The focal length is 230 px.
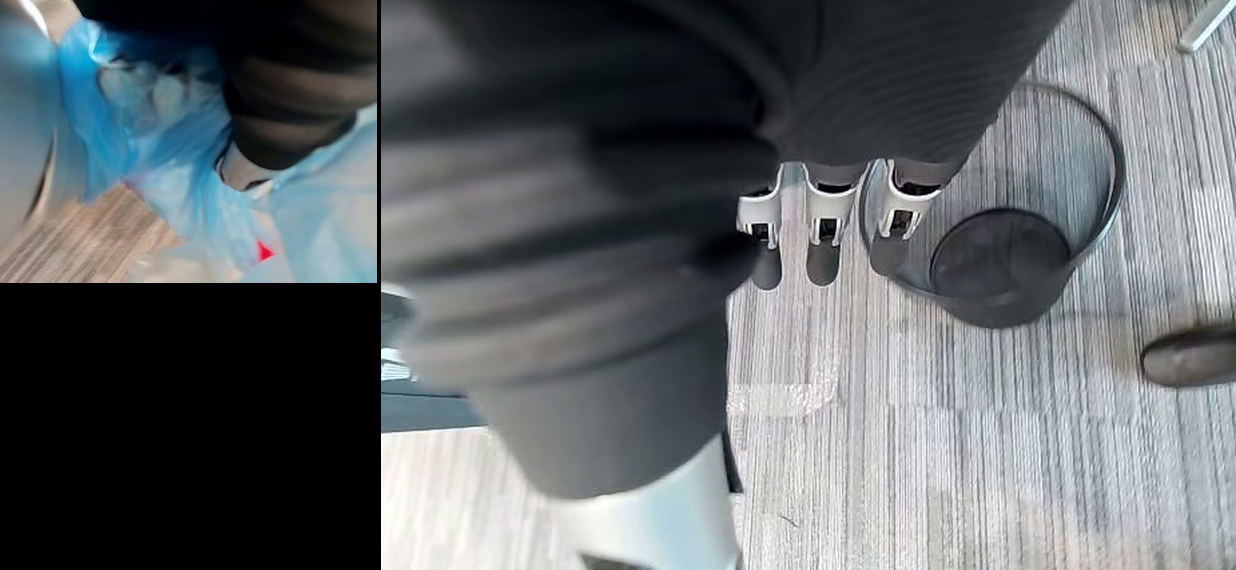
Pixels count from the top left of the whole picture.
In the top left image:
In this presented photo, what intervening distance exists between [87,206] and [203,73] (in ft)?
1.814

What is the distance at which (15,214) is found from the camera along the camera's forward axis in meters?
0.098

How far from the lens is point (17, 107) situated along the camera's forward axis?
0.080m

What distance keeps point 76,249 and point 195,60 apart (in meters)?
0.583

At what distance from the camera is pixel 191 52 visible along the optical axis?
0.079m

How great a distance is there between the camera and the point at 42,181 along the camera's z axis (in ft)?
0.295

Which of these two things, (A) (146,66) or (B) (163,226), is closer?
(A) (146,66)

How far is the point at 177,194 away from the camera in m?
0.123

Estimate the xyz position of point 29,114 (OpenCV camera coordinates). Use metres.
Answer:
(-0.053, -0.009, 0.082)

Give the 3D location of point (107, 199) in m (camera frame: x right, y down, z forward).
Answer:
(-0.196, 0.141, 0.572)

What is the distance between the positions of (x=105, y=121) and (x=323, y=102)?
80 millimetres

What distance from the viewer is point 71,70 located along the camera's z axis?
0.312 ft

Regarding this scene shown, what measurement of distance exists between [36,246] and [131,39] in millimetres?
576

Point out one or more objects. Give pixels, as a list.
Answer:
- blue film (179, 173)

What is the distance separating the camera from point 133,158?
0.107 meters

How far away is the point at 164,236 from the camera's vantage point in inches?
24.54

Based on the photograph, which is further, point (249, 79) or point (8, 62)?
point (8, 62)

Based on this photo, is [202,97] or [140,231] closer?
[202,97]
